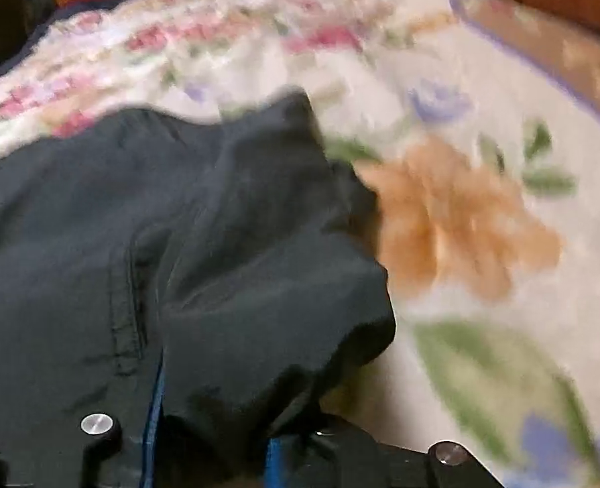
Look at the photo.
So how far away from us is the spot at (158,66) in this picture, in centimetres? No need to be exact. 58 centimetres
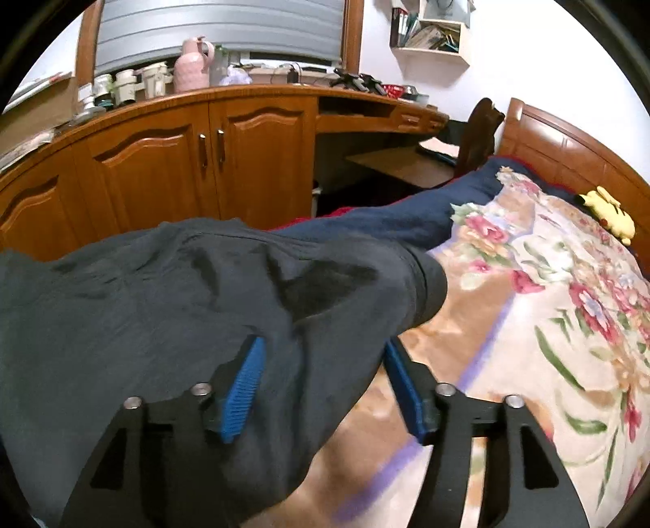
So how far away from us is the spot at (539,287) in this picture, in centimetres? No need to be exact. 25 centimetres
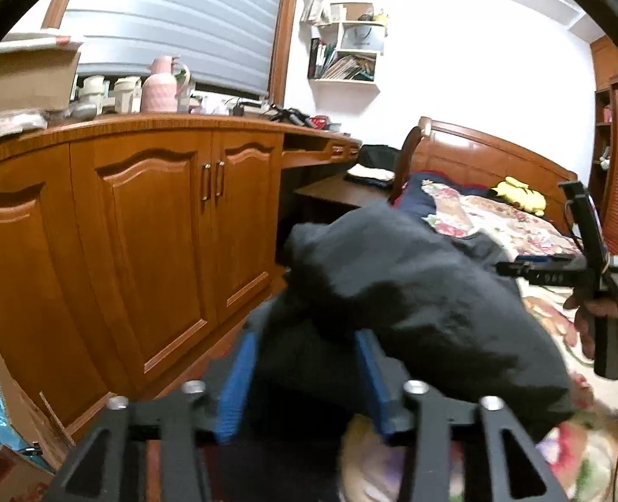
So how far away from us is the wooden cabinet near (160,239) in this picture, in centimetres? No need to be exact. 56 centimetres
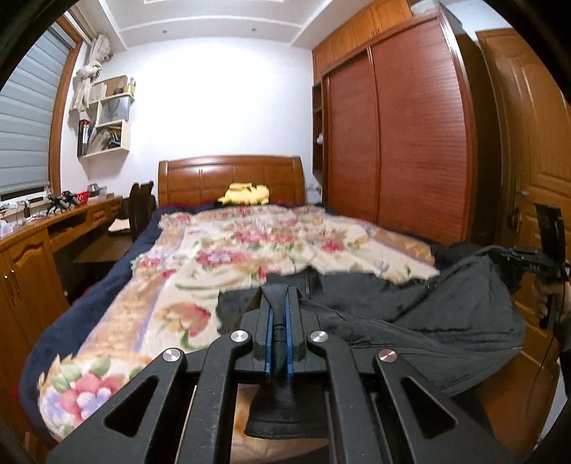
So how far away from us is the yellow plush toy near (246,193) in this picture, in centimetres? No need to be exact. 185 centimetres
